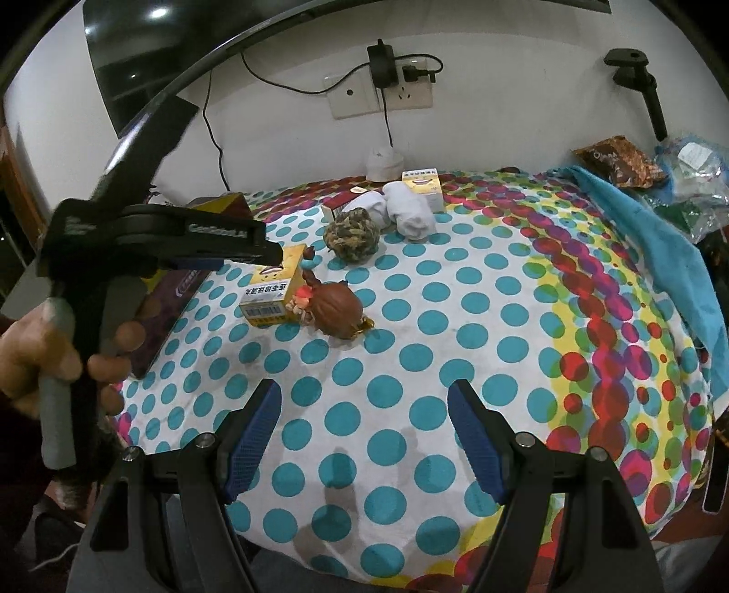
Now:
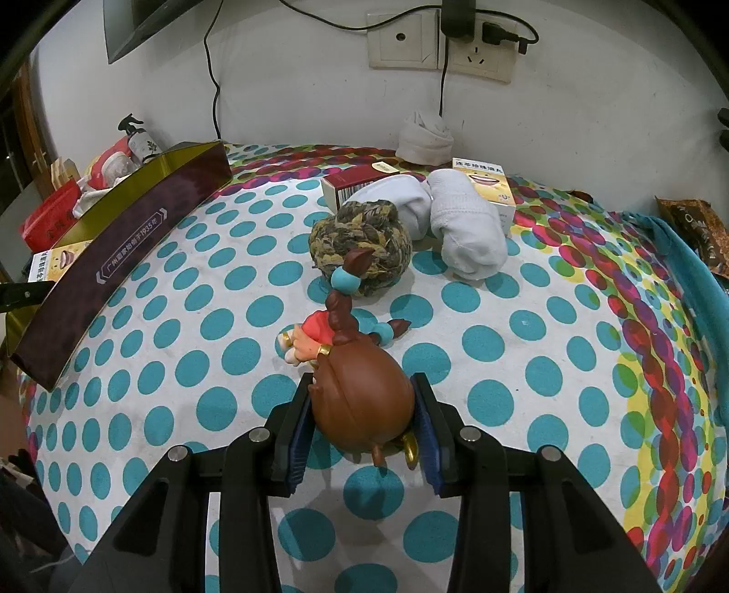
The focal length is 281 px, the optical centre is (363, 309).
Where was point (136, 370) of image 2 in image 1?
[226, 332]
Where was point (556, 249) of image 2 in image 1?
[480, 211]
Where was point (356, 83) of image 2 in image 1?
[327, 132]
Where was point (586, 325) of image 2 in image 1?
[499, 246]
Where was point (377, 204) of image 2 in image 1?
[355, 210]
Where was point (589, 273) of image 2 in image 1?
[505, 219]
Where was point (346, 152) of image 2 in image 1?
[332, 184]
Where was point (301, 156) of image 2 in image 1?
[300, 194]
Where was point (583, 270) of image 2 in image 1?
[501, 218]
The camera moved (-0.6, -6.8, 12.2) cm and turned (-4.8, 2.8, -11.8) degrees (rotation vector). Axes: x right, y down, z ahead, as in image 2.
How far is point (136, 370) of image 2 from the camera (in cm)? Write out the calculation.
Match in image 1: (226, 332)
Lens distortion: too large to triangulate
Estimated depth ≈ 13.7 cm
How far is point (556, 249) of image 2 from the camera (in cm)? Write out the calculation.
Match in image 1: (480, 211)
Lens distortion: too large to triangulate
Estimated depth ≈ 19.1 cm
